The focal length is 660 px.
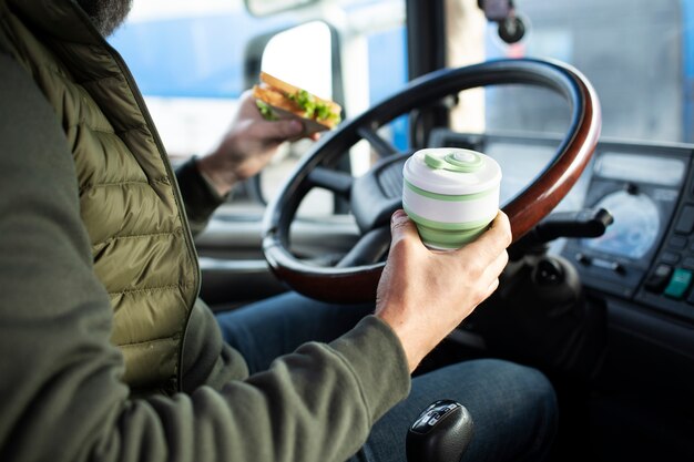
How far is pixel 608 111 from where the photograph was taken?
2498mm

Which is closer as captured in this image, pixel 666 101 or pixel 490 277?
pixel 490 277

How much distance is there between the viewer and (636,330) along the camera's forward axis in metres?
1.14

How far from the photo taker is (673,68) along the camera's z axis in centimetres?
220

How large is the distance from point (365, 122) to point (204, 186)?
335 millimetres

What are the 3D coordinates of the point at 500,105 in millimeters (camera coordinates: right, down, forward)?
(521, -425, 2248)

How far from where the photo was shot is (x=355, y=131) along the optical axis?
4.22 feet

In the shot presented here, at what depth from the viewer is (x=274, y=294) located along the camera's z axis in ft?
5.73

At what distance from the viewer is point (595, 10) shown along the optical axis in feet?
8.73

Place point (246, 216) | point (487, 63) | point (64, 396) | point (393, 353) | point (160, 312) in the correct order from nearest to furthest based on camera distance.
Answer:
point (64, 396) → point (393, 353) → point (160, 312) → point (487, 63) → point (246, 216)

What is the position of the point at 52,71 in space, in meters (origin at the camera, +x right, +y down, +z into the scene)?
(-0.29, -0.16, 0.66)

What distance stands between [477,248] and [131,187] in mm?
379

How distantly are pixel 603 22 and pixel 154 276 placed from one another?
2310 millimetres

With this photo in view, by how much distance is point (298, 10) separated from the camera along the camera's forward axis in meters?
1.93

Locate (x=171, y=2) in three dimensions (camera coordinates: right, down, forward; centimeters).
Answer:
(-61, -80, 232)

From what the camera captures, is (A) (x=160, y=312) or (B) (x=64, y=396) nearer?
(B) (x=64, y=396)

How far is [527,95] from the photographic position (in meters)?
2.36

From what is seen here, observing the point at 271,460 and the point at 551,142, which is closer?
the point at 271,460

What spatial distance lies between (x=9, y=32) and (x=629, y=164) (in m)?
1.02

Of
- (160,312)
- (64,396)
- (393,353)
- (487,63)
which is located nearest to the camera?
(64,396)

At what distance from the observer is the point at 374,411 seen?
0.62 m

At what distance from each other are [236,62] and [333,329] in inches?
49.3

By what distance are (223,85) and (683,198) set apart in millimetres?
1627
